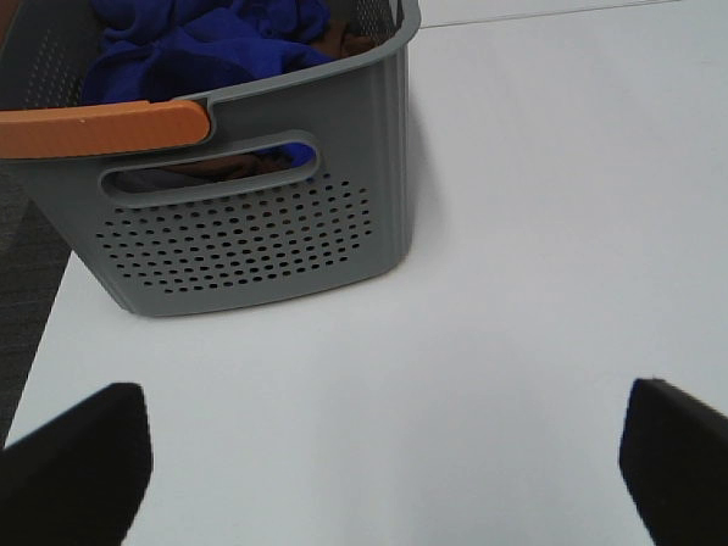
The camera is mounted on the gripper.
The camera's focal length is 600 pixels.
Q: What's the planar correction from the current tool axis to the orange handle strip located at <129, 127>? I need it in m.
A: left 0.124 m, up 0.030 m
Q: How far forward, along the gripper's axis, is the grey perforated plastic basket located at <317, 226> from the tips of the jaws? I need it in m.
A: ~0.279 m
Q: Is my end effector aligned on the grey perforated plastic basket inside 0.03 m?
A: no
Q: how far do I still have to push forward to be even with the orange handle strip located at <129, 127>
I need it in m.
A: ~0.204 m
